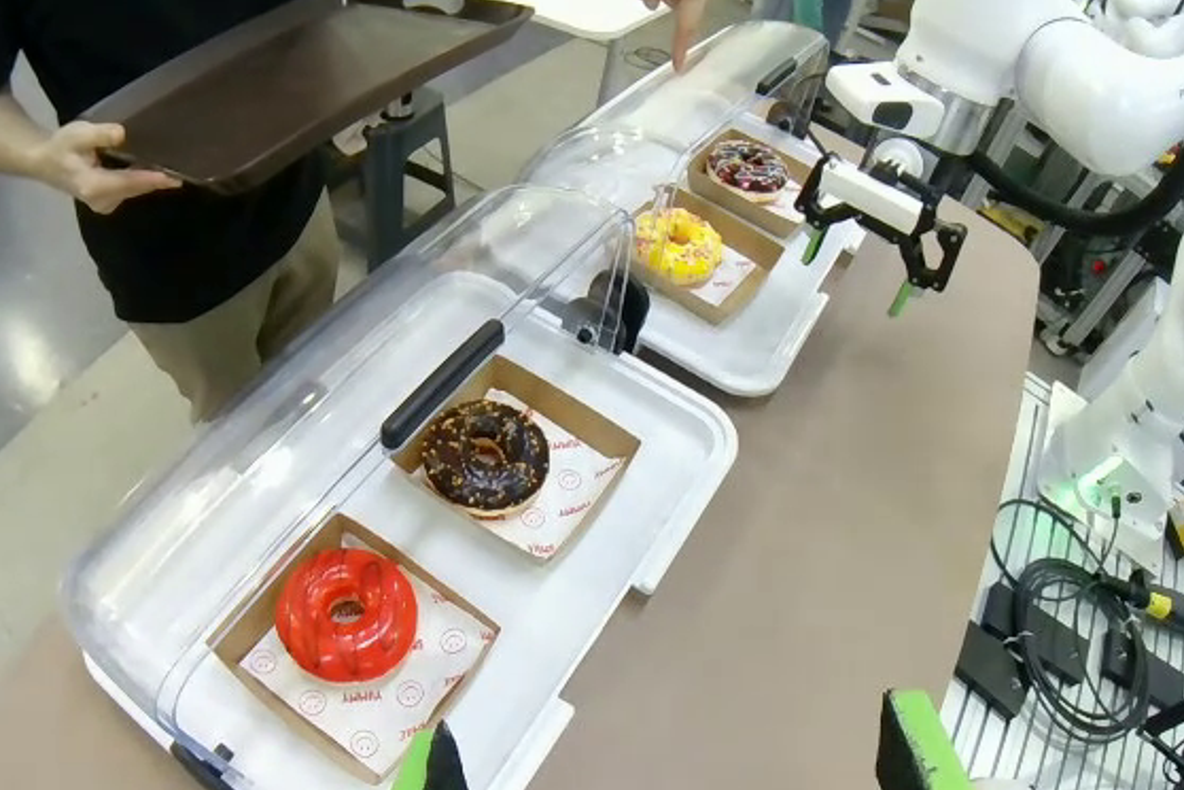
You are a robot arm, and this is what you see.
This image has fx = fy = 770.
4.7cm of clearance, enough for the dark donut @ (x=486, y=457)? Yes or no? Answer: No
